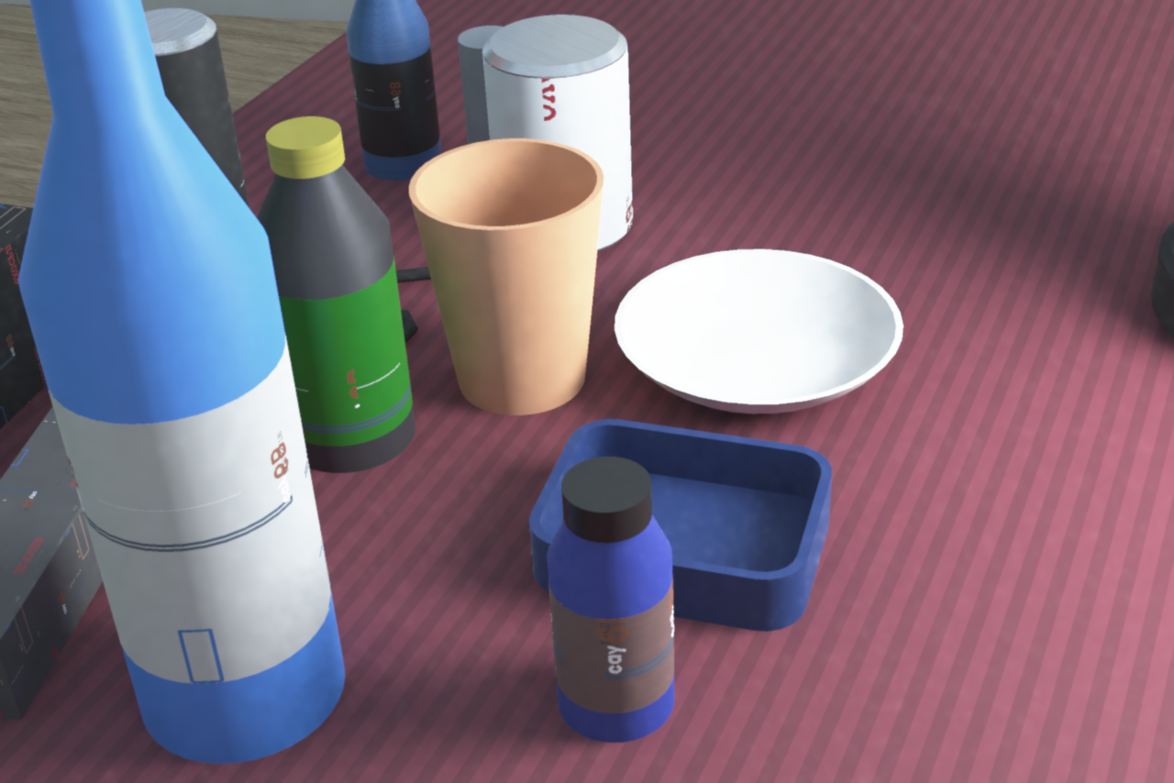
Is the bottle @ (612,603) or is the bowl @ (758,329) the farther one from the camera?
The bowl.
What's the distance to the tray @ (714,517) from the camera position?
66.9 cm.
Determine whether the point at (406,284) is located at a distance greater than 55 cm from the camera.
Yes.
